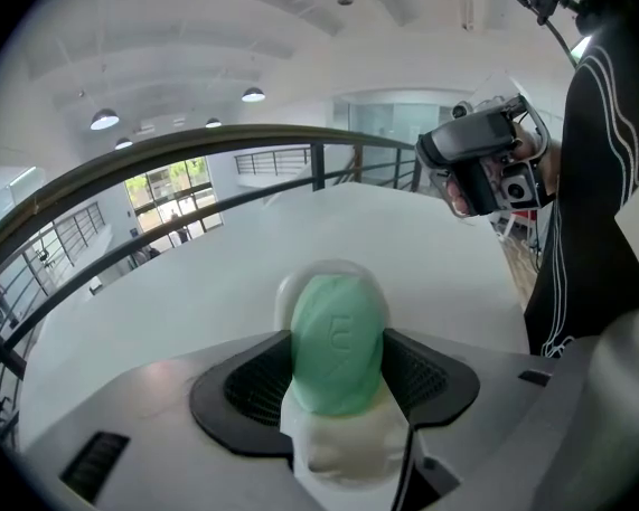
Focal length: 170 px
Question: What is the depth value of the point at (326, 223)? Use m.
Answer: ~0.423 meters

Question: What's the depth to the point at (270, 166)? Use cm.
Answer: ~612.2 centimeters

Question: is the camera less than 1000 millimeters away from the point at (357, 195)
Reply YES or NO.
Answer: YES

